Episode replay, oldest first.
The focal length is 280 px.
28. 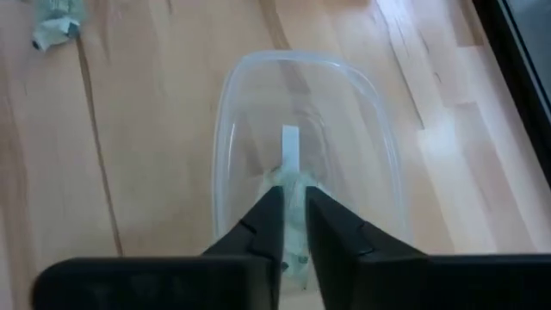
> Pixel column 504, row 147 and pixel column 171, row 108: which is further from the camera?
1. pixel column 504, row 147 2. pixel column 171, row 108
1
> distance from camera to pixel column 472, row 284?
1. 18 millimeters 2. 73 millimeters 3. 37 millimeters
3
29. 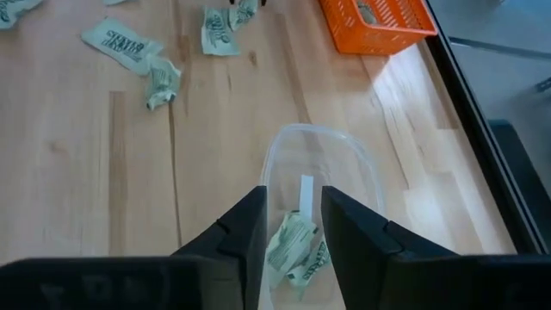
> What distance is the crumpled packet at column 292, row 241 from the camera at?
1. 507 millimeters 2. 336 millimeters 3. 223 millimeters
3
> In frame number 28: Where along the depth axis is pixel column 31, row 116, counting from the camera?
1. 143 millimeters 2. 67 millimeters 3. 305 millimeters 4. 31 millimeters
1
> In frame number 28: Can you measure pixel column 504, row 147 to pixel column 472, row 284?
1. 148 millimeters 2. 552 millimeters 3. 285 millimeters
3
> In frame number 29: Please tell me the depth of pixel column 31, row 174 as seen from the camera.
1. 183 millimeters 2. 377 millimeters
1
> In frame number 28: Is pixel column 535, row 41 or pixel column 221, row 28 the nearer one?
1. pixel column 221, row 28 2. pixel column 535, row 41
1
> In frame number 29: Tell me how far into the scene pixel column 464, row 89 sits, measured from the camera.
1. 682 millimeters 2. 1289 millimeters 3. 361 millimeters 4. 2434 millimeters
3
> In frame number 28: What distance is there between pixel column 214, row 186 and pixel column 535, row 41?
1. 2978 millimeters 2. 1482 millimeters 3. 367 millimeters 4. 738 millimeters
3
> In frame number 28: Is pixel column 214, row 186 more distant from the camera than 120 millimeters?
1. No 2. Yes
2
